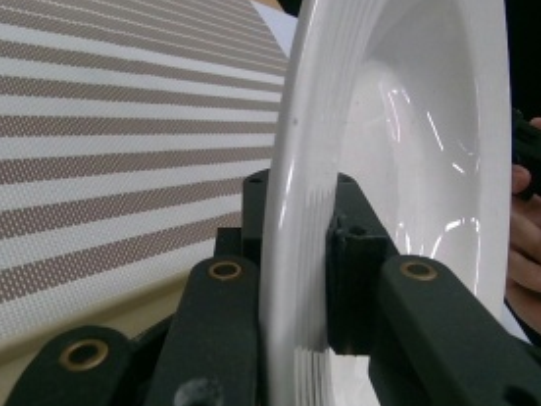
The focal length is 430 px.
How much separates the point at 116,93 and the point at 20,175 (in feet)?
0.282

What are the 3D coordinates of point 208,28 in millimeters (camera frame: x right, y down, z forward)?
(-54, -151, 365)

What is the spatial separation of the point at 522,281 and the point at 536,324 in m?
0.054

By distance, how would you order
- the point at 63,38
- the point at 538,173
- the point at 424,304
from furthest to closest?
1. the point at 538,173
2. the point at 63,38
3. the point at 424,304

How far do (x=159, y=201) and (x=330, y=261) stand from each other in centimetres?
14.9

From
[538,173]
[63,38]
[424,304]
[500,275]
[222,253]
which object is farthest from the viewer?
[538,173]

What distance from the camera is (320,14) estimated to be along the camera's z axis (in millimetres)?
77

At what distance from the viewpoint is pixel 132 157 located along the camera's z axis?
0.713 ft

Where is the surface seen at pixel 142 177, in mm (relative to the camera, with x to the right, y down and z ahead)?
(-66, -13, 214)

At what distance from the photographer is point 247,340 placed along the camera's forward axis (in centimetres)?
6.0

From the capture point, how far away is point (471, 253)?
7.75 inches

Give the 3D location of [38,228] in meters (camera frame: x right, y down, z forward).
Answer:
(-0.090, 0.010, 0.161)

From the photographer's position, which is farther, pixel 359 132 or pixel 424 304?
pixel 359 132

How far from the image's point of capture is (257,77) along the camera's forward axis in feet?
1.245

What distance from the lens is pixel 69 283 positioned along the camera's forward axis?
15.9 centimetres

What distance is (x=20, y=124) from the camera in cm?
18.0

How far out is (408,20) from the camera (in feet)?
0.509

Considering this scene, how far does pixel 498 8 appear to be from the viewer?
0.183 m

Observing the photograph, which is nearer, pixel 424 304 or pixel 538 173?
pixel 424 304

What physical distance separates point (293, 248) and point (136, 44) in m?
0.249

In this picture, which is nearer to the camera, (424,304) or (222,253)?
(424,304)
